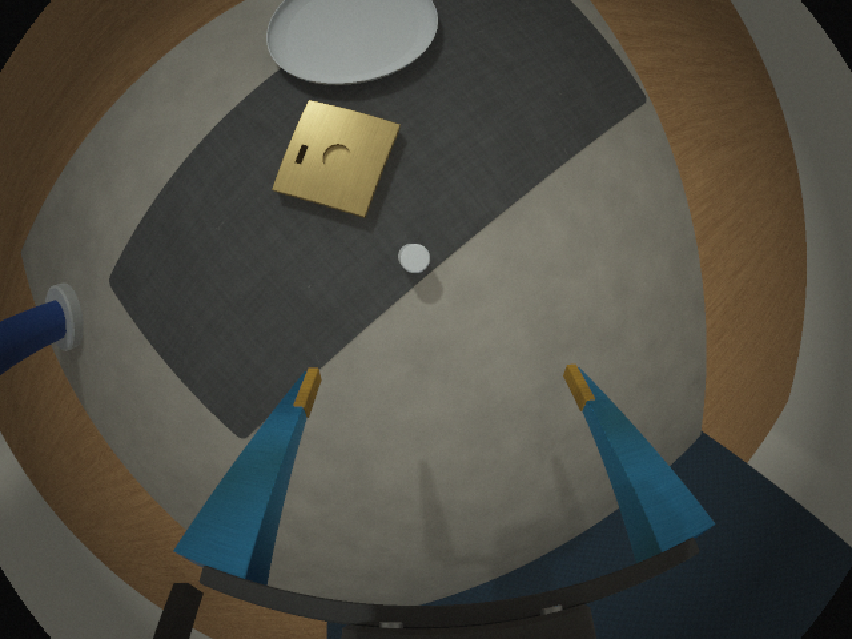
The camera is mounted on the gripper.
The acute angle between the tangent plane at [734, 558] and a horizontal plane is 90°.
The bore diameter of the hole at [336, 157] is 0.024 m.
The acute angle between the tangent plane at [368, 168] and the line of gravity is 90°.
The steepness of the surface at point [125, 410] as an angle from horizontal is 0°.
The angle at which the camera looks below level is 73°.
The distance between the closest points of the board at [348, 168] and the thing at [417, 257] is 0.041 m.
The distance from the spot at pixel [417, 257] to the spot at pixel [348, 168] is 0.094 m.
